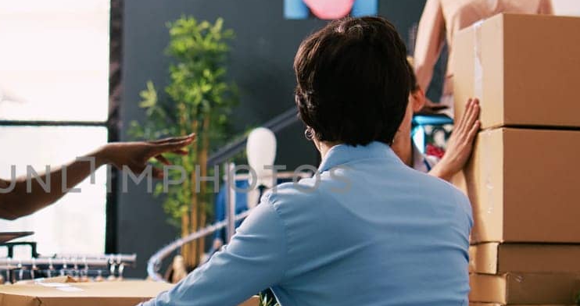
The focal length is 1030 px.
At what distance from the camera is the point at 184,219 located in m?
7.30

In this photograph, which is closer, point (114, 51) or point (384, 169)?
point (384, 169)

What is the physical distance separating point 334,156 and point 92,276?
242 inches

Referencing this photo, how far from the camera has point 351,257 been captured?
4.33 ft

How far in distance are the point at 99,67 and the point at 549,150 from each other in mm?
5949

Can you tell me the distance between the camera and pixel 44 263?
4.51 meters

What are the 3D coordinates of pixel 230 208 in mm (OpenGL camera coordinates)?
(-327, -306, -5605)

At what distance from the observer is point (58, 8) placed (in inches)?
313

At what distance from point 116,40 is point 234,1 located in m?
0.97

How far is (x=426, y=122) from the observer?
3.51 meters

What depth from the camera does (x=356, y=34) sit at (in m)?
1.38

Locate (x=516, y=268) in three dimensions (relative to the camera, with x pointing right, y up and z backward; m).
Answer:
(0.51, -0.26, -2.42)

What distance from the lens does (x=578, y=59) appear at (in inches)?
95.7

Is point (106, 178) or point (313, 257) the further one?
point (106, 178)

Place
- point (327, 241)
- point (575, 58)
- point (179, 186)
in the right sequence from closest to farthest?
1. point (327, 241)
2. point (575, 58)
3. point (179, 186)

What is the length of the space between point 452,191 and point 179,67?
242 inches

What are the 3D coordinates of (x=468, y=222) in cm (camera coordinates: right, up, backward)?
(25, -10, -147)

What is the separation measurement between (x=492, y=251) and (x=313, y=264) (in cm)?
120

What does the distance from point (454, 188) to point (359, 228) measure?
198 millimetres

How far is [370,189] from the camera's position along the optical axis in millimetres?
1355

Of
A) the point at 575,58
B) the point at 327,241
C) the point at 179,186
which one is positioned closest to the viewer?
the point at 327,241

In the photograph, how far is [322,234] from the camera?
4.29 feet

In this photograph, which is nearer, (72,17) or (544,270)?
(544,270)
